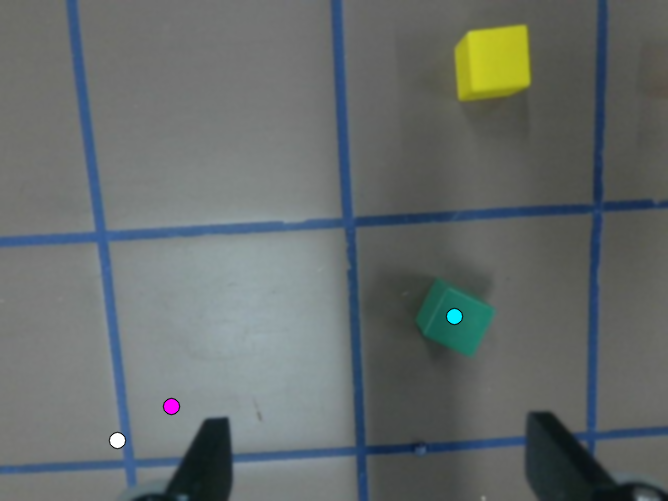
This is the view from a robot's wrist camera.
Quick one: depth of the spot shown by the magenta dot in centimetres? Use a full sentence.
Measured from the camera, the spot shown by the magenta dot is 49.5 cm away.
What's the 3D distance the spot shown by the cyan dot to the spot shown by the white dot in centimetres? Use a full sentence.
The vector from the spot shown by the cyan dot to the spot shown by the white dot has a length of 36.7 cm.
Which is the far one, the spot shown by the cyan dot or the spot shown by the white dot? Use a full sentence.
Of the spot shown by the cyan dot and the spot shown by the white dot, the one farther from the camera is the spot shown by the white dot.
